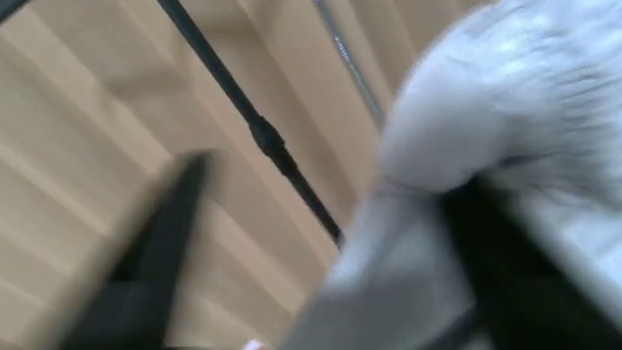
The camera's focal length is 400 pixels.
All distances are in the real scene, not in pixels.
| Euclidean the spot at pixel (64, 171)–the spot at pixel (357, 199) | 656 mm |
| estimated 3D distance, the spot at pixel (146, 39) to the spot at pixel (290, 26) | 249 mm |
| the spot at pixel (357, 199) depth estimate | 1001 mm |
| farther from viewpoint the spot at pixel (146, 39) vs the spot at pixel (361, 117) | the spot at pixel (361, 117) |
| lens-to-spot at pixel (166, 51) distance | 683 mm |
